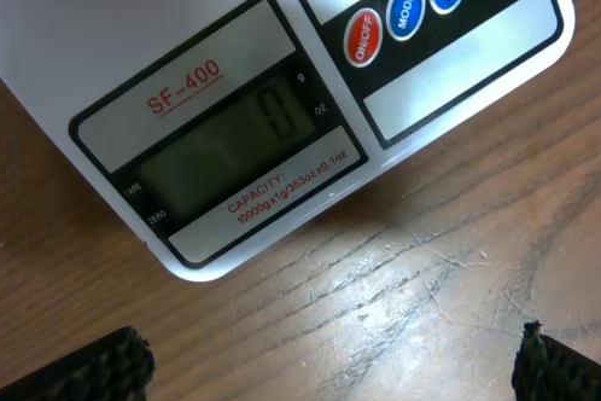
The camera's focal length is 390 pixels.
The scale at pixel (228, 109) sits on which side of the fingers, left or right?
left
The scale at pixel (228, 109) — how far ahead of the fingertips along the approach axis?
around 45 mm
